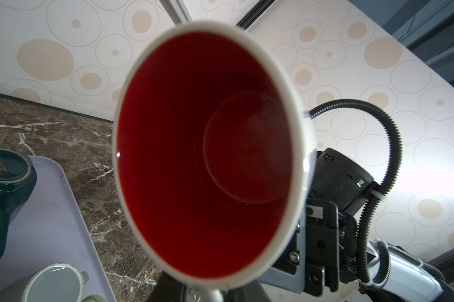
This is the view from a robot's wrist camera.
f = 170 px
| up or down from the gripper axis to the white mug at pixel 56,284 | Down |
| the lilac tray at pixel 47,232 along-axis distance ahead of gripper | 13.8 cm |
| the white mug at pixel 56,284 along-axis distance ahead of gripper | 4.1 cm |
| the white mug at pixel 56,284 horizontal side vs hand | Left |
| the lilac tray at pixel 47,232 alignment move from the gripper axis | Left: 26.0 cm / down: 15.4 cm |
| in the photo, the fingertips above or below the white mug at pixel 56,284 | Above |
